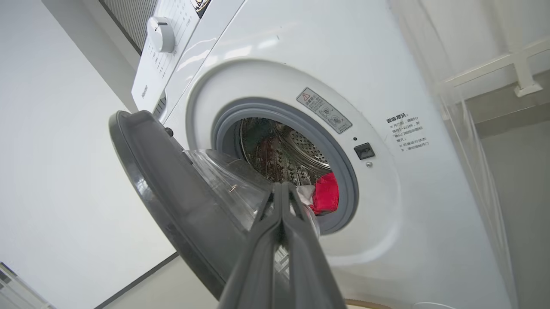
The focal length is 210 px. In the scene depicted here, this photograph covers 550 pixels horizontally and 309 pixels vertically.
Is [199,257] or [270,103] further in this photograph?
[270,103]

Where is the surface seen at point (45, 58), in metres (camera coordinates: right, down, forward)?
(-1.229, -0.512, 1.059)

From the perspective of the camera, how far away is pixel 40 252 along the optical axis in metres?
1.250

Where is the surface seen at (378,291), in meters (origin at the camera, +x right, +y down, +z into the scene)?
(0.208, 0.276, 0.415)

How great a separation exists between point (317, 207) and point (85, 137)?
4.816ft

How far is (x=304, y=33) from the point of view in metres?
0.219

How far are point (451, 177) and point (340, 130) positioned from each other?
0.422 feet

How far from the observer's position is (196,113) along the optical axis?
1.494 feet

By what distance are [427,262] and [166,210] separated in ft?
1.178

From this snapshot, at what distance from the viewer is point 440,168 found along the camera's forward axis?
0.218 metres

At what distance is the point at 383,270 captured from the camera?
37.3 centimetres

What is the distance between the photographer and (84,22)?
1211mm

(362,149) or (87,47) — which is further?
(87,47)

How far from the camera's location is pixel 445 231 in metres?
0.256

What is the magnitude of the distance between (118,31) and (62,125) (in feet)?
2.305

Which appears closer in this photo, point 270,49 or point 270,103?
point 270,49

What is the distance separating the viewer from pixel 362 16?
0.185 meters
